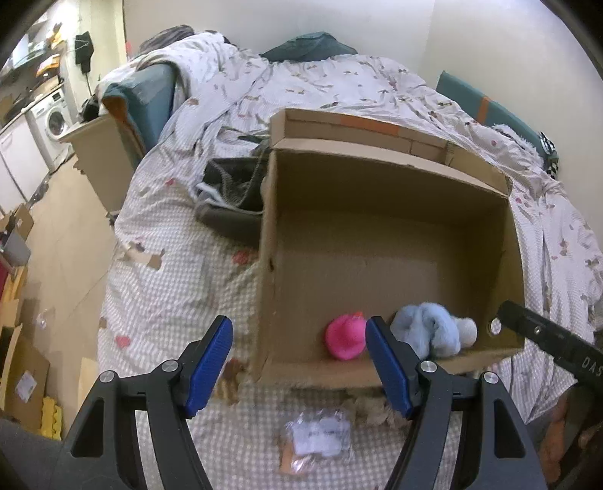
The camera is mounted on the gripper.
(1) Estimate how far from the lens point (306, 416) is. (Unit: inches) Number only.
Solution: 7.2
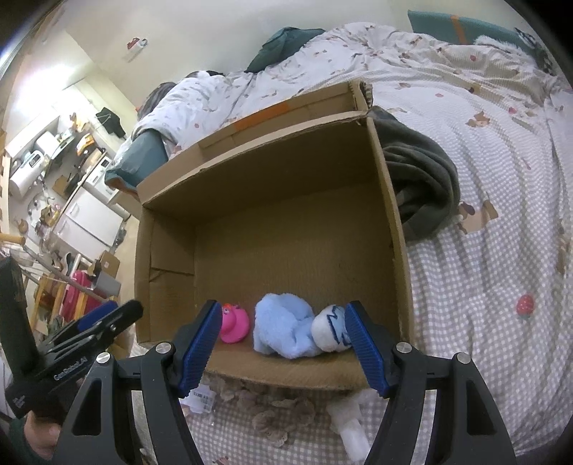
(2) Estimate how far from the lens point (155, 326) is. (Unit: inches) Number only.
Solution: 9.2
